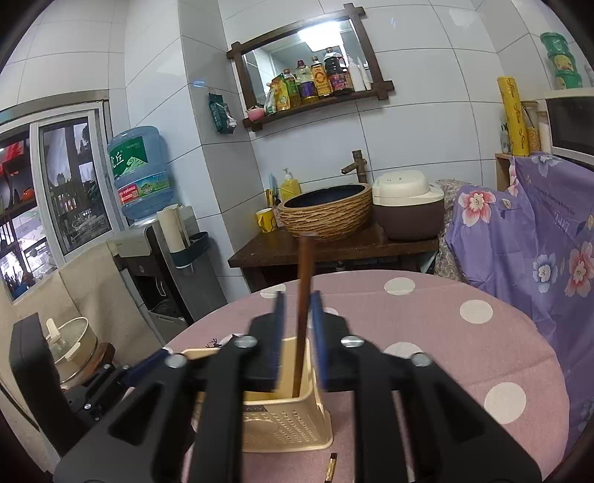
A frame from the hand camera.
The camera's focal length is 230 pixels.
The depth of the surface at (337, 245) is 763 millimeters.
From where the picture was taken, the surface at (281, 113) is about 964 millimeters away.
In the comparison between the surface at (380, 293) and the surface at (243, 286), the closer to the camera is the surface at (380, 293).
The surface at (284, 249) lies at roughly 863 millimeters from the camera.
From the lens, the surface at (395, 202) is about 594 millimeters away.
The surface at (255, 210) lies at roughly 1139 millimeters from the camera.
